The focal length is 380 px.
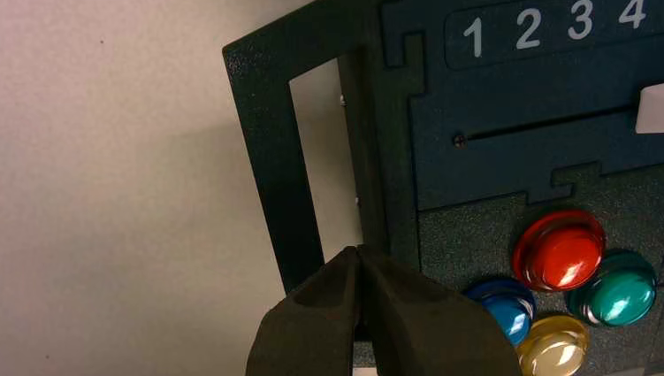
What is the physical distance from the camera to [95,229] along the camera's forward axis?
209 millimetres

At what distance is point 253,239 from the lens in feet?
0.730

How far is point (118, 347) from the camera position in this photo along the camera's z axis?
0.239 meters

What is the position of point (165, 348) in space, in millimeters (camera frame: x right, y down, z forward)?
(-107, 103, 244)

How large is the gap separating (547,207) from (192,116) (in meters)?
0.163

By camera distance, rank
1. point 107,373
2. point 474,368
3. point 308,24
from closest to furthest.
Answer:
point 474,368
point 308,24
point 107,373

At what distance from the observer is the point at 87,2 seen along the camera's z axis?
0.171 metres

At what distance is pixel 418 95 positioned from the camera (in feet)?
0.354

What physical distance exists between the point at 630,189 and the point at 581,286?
0.039 metres

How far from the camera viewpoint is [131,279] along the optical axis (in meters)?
0.223

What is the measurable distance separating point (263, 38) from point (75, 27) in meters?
0.129

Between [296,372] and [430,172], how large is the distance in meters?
0.072

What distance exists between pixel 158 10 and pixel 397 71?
129 mm

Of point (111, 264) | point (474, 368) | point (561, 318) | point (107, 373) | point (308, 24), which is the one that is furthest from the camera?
point (107, 373)

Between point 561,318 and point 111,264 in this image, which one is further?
point 111,264

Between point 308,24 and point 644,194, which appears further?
point 644,194

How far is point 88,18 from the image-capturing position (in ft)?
0.568

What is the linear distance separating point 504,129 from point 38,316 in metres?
0.269

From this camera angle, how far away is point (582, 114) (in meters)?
0.115

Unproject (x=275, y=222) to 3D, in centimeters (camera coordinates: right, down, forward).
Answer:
(-1.8, 1.1, 11.9)

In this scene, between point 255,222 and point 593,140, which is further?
point 255,222

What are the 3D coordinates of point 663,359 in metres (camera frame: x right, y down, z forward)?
(0.146, 0.076, 0.165)

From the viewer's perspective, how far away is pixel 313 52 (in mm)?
101
